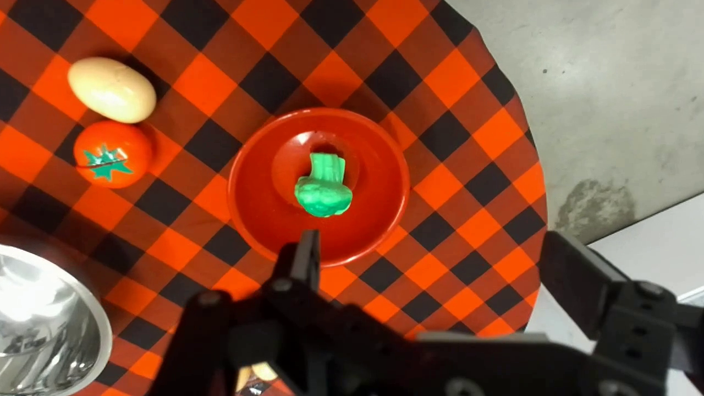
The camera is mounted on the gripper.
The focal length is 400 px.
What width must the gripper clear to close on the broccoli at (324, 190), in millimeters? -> 46
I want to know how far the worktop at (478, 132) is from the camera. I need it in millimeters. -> 412
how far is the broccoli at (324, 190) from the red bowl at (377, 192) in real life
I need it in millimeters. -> 62
